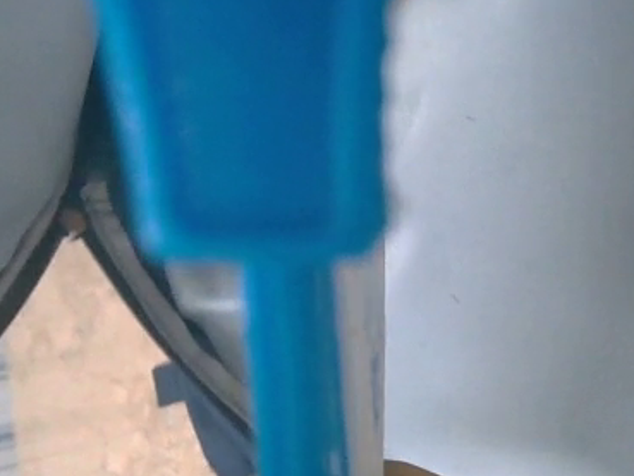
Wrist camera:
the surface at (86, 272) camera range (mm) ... 518
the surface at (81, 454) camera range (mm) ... 544
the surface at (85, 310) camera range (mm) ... 524
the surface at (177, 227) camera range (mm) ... 41
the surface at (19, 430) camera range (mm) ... 664
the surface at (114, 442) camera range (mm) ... 493
